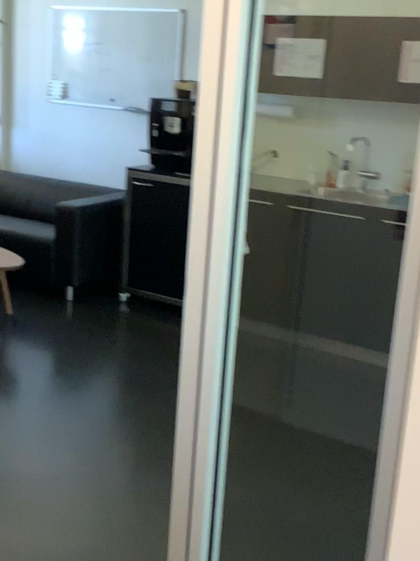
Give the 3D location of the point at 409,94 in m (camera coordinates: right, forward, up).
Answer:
(1.12, 4.55, 1.04)

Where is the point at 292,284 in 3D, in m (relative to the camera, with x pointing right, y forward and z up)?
(0.47, 4.66, -0.02)

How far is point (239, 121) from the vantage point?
5.66ft

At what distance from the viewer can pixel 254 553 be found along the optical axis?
8.90 ft

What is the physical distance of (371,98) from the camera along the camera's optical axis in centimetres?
462

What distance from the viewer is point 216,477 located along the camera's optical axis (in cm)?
202

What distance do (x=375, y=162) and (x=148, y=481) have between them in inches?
103

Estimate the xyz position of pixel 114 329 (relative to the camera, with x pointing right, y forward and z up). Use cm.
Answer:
(-57, 479, -29)

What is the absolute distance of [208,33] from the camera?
66.4 inches

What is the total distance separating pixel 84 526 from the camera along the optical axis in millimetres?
2764

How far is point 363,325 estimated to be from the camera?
179 inches

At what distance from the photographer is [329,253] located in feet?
14.9

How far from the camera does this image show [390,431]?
5.46ft
